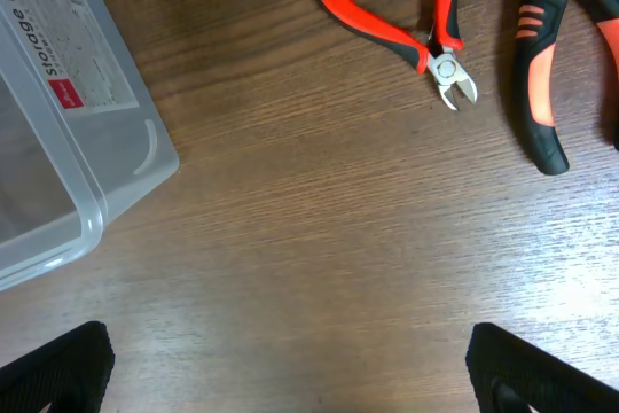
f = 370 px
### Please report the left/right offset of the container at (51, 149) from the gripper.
8.7 cm left, roughly.

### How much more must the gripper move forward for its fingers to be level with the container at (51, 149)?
5.9 cm forward.

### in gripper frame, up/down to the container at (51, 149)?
It's 3.4 cm up.

